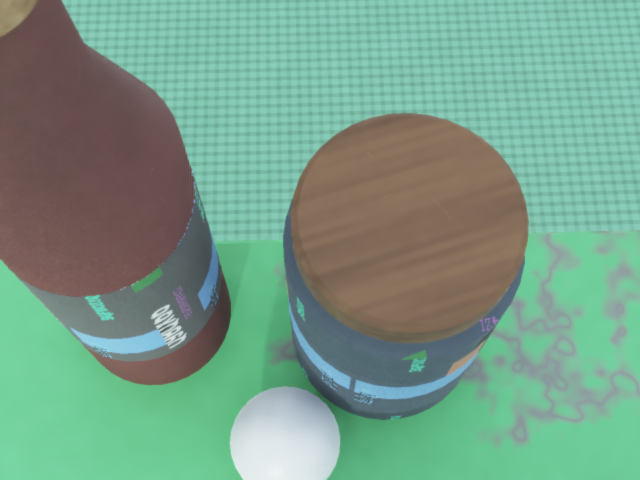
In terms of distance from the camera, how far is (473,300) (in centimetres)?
24.2

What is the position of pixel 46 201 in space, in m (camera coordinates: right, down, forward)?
(-0.063, -0.009, 0.210)

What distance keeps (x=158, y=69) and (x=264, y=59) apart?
0.15 m

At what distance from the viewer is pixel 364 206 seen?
0.825 feet

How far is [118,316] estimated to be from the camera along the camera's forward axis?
10.61 inches

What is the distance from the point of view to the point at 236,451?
0.32m

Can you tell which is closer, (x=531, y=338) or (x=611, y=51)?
(x=531, y=338)

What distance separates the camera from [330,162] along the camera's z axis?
25.6 centimetres

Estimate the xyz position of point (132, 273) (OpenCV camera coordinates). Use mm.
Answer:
(-51, 9, 245)

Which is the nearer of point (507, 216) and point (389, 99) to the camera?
point (507, 216)

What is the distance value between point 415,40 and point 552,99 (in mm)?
217

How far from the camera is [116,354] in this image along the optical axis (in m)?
0.31

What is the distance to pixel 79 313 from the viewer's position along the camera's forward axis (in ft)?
0.87

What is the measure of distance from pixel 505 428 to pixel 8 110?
0.24 m

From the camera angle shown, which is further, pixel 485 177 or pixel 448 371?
pixel 448 371

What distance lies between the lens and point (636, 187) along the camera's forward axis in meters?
1.25

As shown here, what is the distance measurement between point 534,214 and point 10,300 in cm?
96.8

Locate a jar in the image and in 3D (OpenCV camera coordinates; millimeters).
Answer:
(400, 261), at (22, 6, 246)
